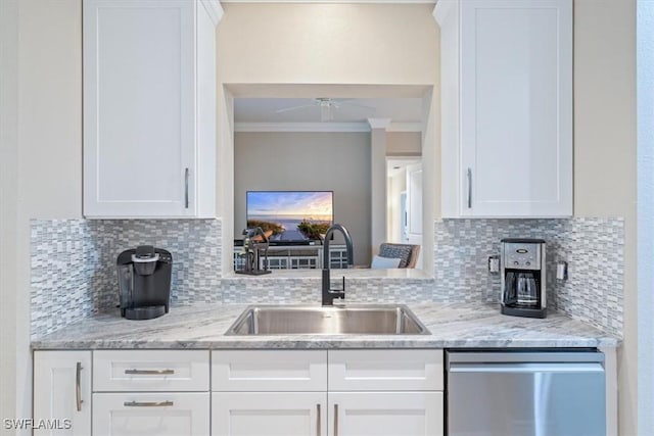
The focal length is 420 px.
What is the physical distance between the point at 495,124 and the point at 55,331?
6.63 feet

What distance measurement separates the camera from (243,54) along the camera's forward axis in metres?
2.14

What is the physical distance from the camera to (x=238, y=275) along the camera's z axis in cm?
227

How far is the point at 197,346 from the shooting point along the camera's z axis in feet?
5.11

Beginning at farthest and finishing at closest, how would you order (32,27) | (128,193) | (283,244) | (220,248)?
1. (283,244)
2. (220,248)
3. (128,193)
4. (32,27)

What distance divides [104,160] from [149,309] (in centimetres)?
68

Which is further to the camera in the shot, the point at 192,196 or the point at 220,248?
the point at 220,248

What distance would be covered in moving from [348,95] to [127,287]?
1.48 metres

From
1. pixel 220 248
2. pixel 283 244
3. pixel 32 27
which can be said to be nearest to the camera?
pixel 32 27

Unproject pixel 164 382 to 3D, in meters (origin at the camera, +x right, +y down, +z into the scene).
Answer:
(-0.61, 0.61, 1.56)

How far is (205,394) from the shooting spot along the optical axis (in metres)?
1.56

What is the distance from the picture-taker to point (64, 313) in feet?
5.66

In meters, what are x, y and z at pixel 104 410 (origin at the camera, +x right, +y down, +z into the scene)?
(-0.82, 0.72, 1.55)

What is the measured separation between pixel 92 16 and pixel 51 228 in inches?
36.7

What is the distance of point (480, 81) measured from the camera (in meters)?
1.86

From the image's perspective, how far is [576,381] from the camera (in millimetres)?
1556

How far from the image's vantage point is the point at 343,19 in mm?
2154

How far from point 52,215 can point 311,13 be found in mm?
1523

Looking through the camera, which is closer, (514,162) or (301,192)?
(514,162)

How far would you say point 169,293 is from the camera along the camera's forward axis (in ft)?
6.57

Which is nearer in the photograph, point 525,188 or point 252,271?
point 525,188

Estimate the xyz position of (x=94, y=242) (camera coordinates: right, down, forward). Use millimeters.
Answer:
(-1094, 115, 1975)

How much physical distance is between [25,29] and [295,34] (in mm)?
1151
